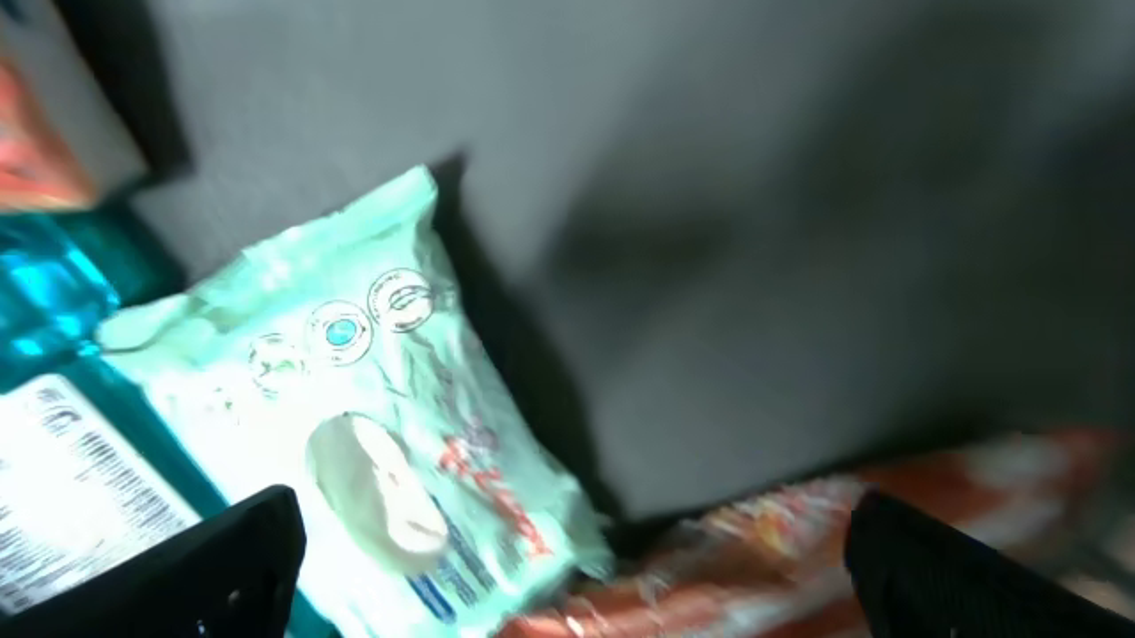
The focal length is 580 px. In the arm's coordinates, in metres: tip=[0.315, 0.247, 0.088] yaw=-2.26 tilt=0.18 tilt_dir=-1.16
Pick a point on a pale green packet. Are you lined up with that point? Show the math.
Pale green packet: at (364, 442)
Going straight down, the gripper lands at: (547, 366)
Error right in the picture: about -0.044 m
Error up in the picture: about -0.009 m
Picture right, in the arm's axes = (cos(yaw), sin(yaw)) = (cos(-2.26), sin(-2.26)) = (-0.636, -0.772)
Picture up, in the arm's axes = (-sin(yaw), cos(yaw)) = (0.772, -0.636)
Move = error right * picture right + error up * picture up = -0.044 * (-0.636, -0.772) + (-0.009) * (0.772, -0.636) = (0.021, 0.040) m
Target = tip + move = (0.315, 0.247) + (0.021, 0.040) = (0.336, 0.287) m
Length of the move = sqrt(0.021^2 + 0.040^2) = 0.045 m
Lined up (within 0.02 m)? 0.045 >= 0.02, so no
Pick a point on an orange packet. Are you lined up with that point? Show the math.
Orange packet: at (781, 546)
Going straight down, the gripper lands at: (547, 366)
Error right in the picture: about 0.066 m
Error up in the picture: about -0.048 m
Picture right, in the arm's axes = (cos(yaw), sin(yaw)) = (cos(-2.26), sin(-2.26)) = (-0.636, -0.772)
Picture up, in the arm's axes = (-sin(yaw), cos(yaw)) = (0.772, -0.636)
Move = error right * picture right + error up * picture up = 0.066 * (-0.636, -0.772) + (-0.048) * (0.772, -0.636) = (-0.079, -0.020) m
Target = tip + move = (0.315, 0.247) + (-0.079, -0.020) = (0.236, 0.227) m
Length of the move = sqrt((-0.079)^2 + (-0.020)^2) = 0.081 m
Lined up (within 0.02 m)? 0.081 >= 0.02, so no
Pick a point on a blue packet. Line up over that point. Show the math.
Blue packet: at (52, 463)
Going straight down, the gripper lands at: (547, 366)
Error right in the picture: about -0.113 m
Error up in the picture: about -0.010 m
Picture right, in the arm's axes = (cos(yaw), sin(yaw)) = (cos(-2.26), sin(-2.26)) = (-0.636, -0.772)
Picture up, in the arm's axes = (-sin(yaw), cos(yaw)) = (0.772, -0.636)
Move = error right * picture right + error up * picture up = -0.113 * (-0.636, -0.772) + (-0.010) * (0.772, -0.636) = (0.064, 0.094) m
Target = tip + move = (0.315, 0.247) + (0.064, 0.094) = (0.379, 0.341) m
Length of the move = sqrt(0.064^2 + 0.094^2) = 0.114 m
Already lined up (within 0.02 m)? 0.114 >= 0.02, so no
